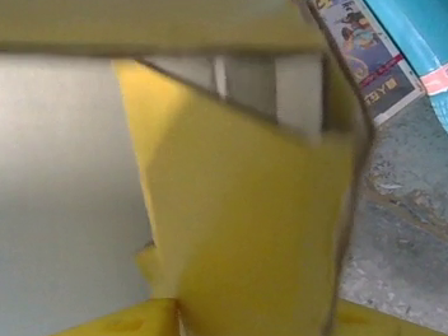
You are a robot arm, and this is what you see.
If the teal cylinder seen at (423, 17) started tipping sideways toward the printed card seen at (327, 4), which side of the teal cylinder seen at (423, 17), right or left as the camera sees it, would need a brace?
Answer:
Left
Should a rope on the teal cylinder seen at (423, 17) be pulled leftwards to centre it in the frame?
Answer:
Yes
